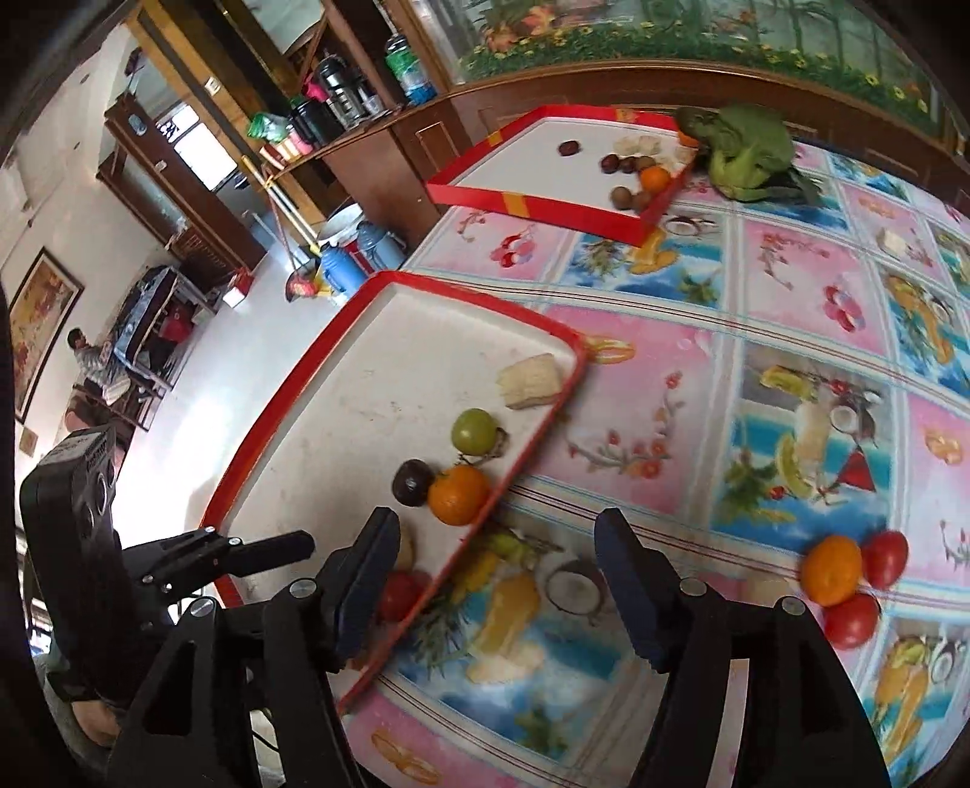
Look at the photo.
**Question:** Does the green fruit at x=476, y=430 measure less than 40 mm in width? Return a boolean.
**Answer:** True

**Question:** Toward the red-rimmed white tray at x=416, y=351: does the tomato at x=402, y=592 go closer to the camera or farther from the camera?
**Answer:** Farther.

**Question:** The tomato at x=402, y=592 is the goal: which vertical direction on screen gets the red-rimmed white tray at x=416, y=351 there?
**Answer:** Down.

**Question:** To be placed on the green fruit at x=476, y=430, does the tomato at x=402, y=592 have to go down or up in the frame?
**Answer:** Up.

